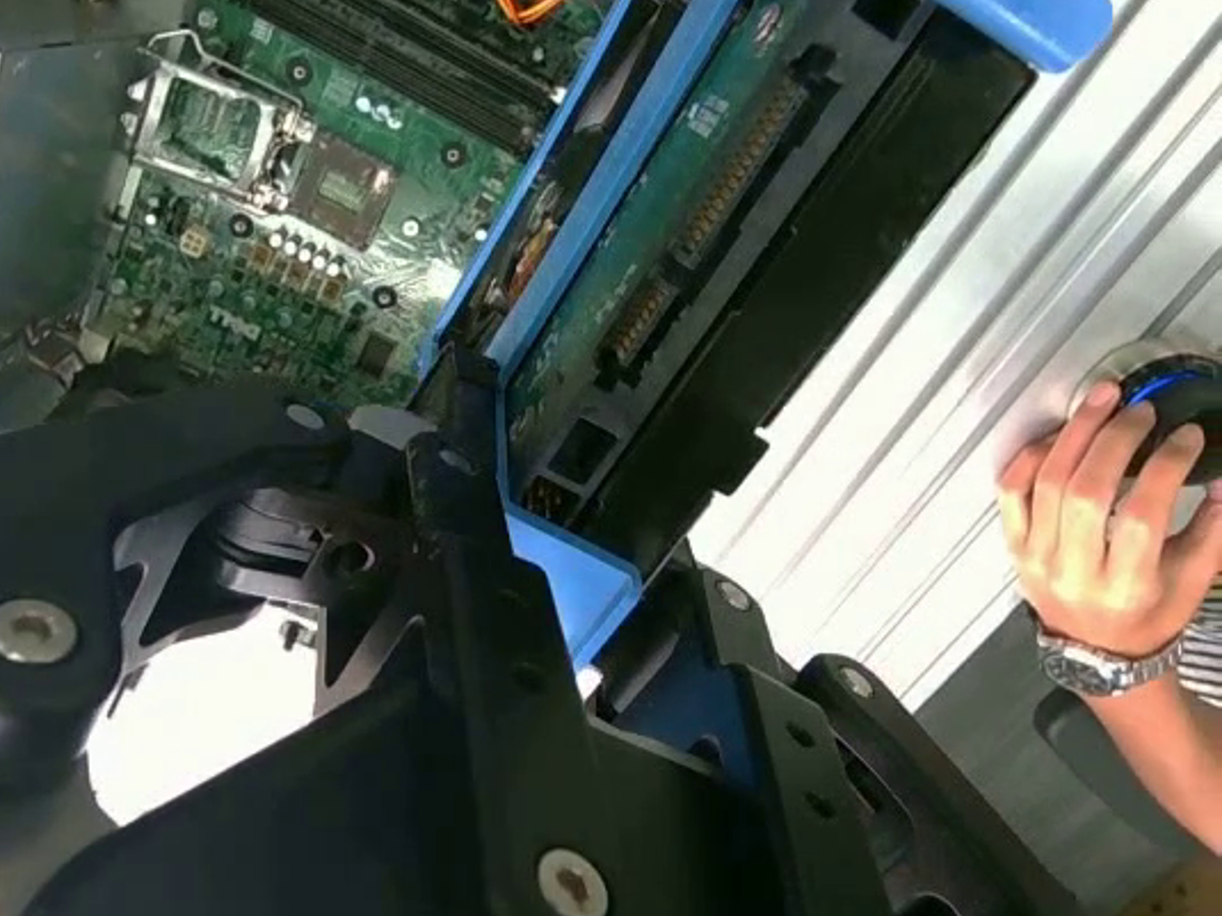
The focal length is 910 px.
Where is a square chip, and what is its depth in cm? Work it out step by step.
Position in the image: (346, 188)
Edge pixels: (303, 173), (384, 210)
Span in the image = √((384 - 303)² + (210 - 173)²) = 89 px
Actual span ≈ 4.0 cm
Depth = focal length × actual span / span in the image = 910 × 4.0 / 89 = 40.9 cm
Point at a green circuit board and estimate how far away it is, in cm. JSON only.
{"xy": [320, 293], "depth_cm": 44.0}
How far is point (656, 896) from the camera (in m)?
0.077
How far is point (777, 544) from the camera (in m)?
0.526
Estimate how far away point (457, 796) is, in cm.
7.2
